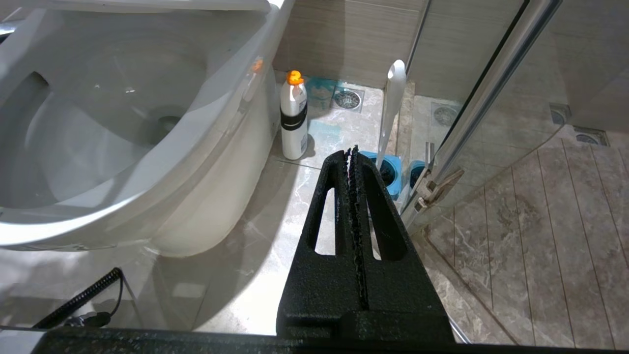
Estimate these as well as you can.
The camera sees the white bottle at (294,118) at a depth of 27 inches.
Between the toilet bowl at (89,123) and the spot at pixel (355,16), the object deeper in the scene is the spot at pixel (355,16).
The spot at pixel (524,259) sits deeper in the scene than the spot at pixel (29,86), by 8 inches.
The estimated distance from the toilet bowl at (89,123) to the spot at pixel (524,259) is 36 inches.
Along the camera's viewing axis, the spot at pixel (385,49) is 35 inches out.
